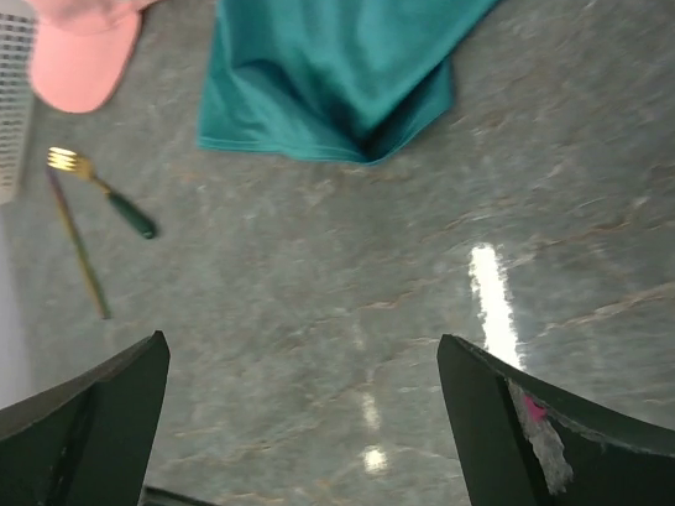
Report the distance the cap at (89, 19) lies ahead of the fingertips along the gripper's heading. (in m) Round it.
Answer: Around 0.36 metres forward.
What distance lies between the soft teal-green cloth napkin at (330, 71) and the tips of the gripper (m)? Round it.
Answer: 0.21 metres away.
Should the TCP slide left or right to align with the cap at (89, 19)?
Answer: Should be left.
